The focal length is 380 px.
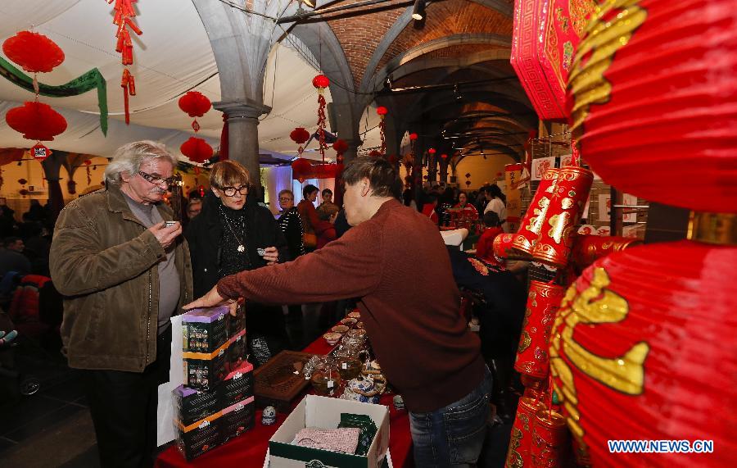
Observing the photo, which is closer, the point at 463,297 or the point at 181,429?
the point at 181,429

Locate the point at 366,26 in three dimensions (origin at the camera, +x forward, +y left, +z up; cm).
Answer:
(991, 5, 538)

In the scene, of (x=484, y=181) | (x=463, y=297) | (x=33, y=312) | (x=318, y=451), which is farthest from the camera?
(x=484, y=181)

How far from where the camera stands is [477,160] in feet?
118

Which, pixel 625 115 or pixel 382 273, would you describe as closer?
pixel 625 115

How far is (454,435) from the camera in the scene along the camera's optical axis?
61.1 inches

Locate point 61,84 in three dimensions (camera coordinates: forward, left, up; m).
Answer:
(5.86, 4.72, 2.29)

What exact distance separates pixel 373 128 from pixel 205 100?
9196 millimetres

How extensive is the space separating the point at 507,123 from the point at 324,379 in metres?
25.9

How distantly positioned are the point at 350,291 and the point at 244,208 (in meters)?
1.67

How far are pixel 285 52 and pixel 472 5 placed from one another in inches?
232

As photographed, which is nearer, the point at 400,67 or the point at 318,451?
the point at 318,451

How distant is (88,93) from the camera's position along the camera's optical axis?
6.40 metres

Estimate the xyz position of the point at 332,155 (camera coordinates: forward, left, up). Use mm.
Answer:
(15891, 1518, 3275)

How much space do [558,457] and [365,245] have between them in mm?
891

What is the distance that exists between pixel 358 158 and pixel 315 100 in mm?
8741

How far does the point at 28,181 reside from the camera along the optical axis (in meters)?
16.8

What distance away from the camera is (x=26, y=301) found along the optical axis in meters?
4.47

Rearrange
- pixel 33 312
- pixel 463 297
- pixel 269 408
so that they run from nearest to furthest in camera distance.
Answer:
pixel 269 408
pixel 463 297
pixel 33 312

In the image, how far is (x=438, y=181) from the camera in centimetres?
2562

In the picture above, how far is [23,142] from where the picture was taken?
8812mm

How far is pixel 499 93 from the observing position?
1655 cm

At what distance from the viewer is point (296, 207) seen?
19.6 feet
